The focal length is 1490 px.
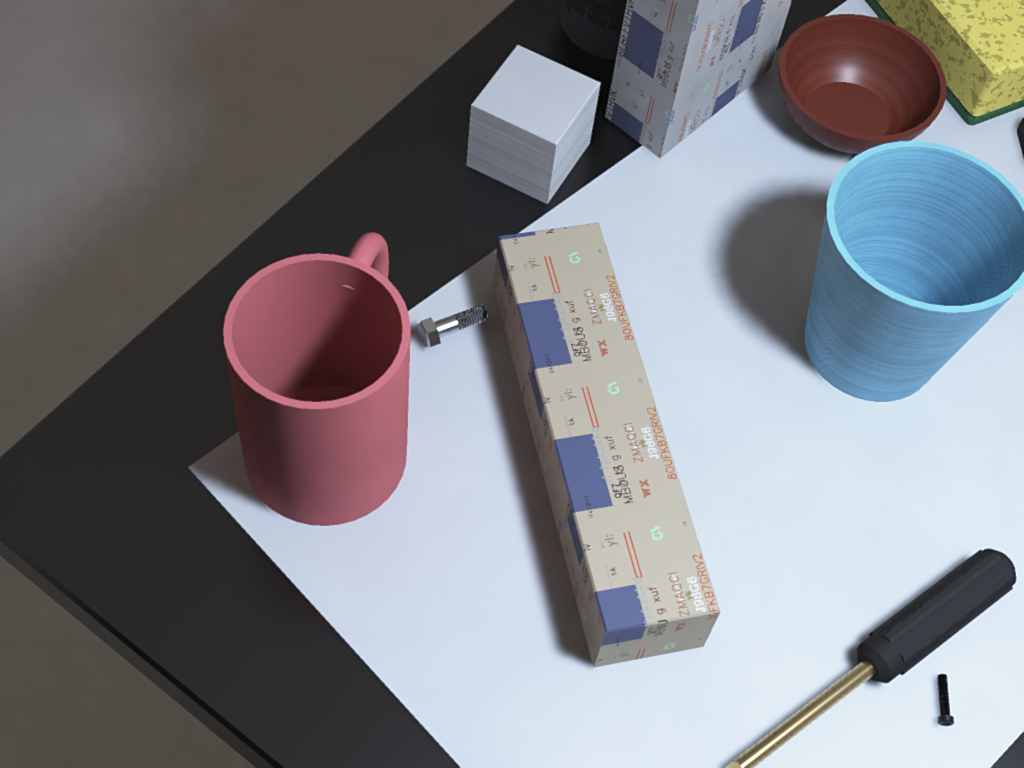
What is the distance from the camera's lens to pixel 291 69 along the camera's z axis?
70.19 inches

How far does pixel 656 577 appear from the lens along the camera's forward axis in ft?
1.893

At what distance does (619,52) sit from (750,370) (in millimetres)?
164

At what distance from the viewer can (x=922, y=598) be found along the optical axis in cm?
60.7

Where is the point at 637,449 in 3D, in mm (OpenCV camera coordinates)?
(51, 27, 606)

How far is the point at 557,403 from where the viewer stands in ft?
2.016

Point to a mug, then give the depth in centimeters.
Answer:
(321, 357), 63.1 centimeters

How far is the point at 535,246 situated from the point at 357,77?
1186 millimetres

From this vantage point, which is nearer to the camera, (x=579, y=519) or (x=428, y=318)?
(x=579, y=519)

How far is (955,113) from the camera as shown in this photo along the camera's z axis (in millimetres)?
767

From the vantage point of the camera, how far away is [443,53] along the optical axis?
181.4 centimetres

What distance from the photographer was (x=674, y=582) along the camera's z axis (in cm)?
57.6

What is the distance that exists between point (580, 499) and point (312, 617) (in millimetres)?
118

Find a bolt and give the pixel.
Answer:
(449,325)

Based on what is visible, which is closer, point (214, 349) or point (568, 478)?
point (568, 478)

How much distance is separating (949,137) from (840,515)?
23.1 cm

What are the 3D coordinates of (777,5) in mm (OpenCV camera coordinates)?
(128, -183, 720)

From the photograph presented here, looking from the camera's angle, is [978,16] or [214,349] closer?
[214,349]

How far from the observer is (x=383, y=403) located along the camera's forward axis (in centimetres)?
55.6
